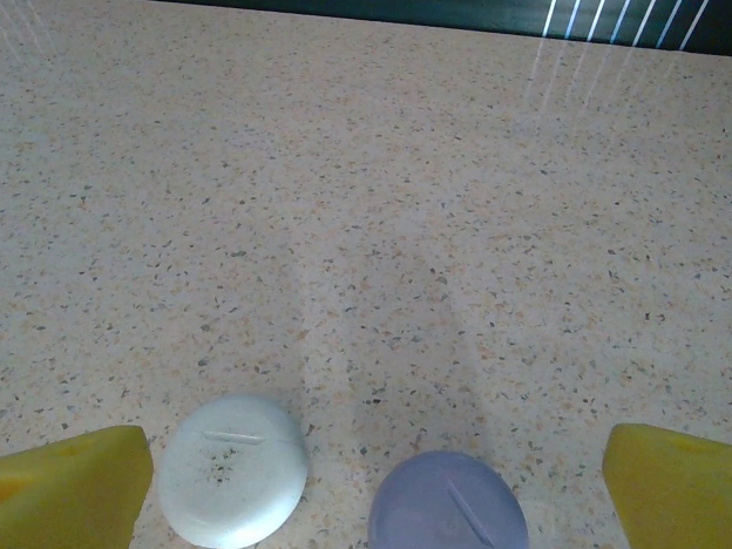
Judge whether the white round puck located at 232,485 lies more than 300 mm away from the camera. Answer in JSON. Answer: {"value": false}
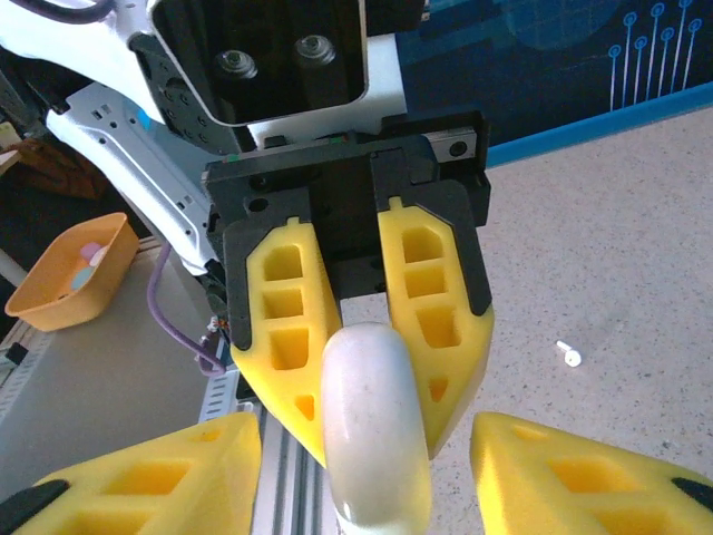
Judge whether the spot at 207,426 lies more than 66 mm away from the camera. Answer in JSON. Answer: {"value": true}
